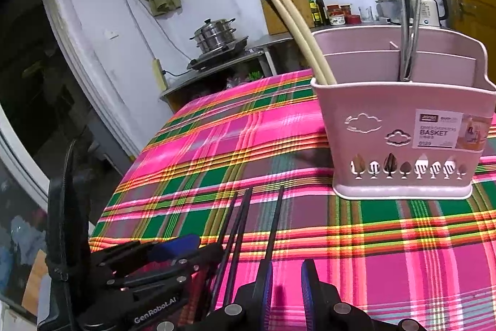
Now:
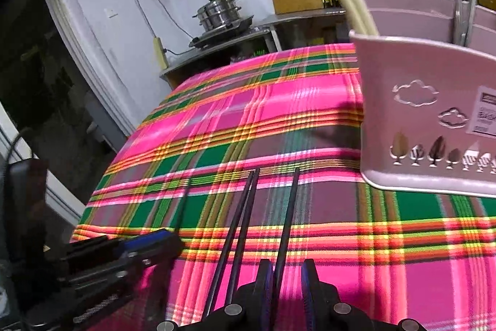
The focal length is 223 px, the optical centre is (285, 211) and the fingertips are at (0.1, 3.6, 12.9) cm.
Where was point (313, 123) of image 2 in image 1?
[296, 147]
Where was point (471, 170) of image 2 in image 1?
[424, 178]
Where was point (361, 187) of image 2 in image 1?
[332, 199]
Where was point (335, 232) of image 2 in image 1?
[310, 234]
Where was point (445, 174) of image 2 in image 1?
[401, 184]
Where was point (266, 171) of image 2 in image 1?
[257, 189]
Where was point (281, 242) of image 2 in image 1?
[268, 244]
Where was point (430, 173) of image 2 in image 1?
[388, 183]
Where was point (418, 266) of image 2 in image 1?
[376, 258]
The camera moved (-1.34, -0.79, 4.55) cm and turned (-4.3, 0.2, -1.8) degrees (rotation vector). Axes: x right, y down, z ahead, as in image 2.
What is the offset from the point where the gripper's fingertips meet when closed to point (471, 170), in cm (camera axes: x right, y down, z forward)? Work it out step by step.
Match in image 1: (424, 178)
Lens distortion: too large to triangulate
Depth by eye: about 11.9 cm
Right of the camera: about 13.7 cm
Down from the camera: about -3.0 cm
From the fingertips = (right, down, depth) - fingertips = (13.7, -3.0, 11.9) - (0.1, 3.6, 12.9) = (13.6, -6.6, -1.0) cm
Would the fingertips close on that exact spot? no
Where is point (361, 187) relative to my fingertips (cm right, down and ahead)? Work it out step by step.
Match in image 1: (332, 199)
Lens distortion: too large to triangulate
Depth by eye: about 16.3 cm
Right of the camera: about 5.8 cm
Down from the camera: about -1.8 cm
From the fingertips = (right, down, depth) - fingertips = (5.8, -1.8, 16.3) - (0.1, 3.6, 12.9) = (5.7, -5.4, 3.4) cm
Would the fingertips close on that exact spot? no
